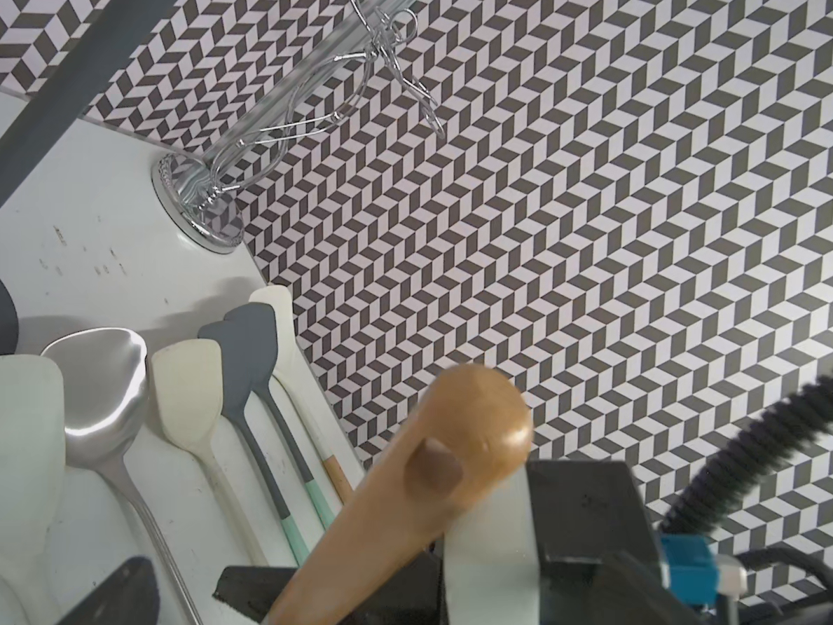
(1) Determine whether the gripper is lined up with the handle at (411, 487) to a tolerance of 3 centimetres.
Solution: Yes
